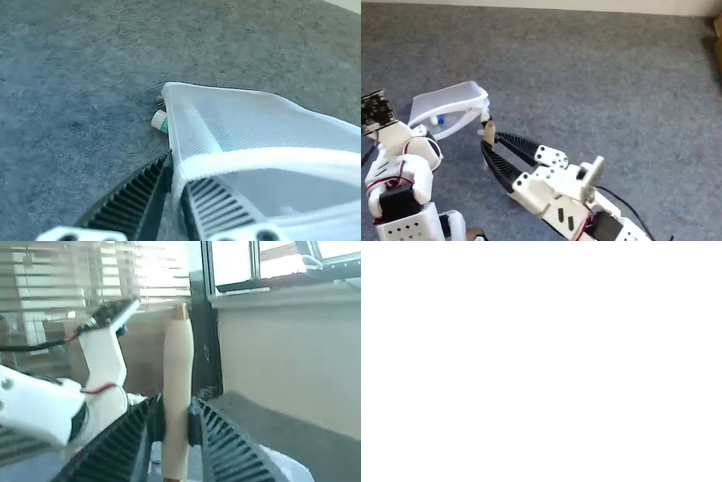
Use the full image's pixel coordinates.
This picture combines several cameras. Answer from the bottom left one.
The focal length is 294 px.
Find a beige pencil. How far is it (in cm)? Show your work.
Location: (175, 386)
Edges: (163, 403), (190, 404)
Apparent size = √((190 - 163)² + (404 - 403)²) = 27 px
Actual size ≈ 1.1 cm
Distance from the camera = focal length · actual size / apparent size = 294 · 1.1 / 27 = 12.0 cm
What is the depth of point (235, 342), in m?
0.811
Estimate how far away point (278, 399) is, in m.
0.718
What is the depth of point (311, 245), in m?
0.680
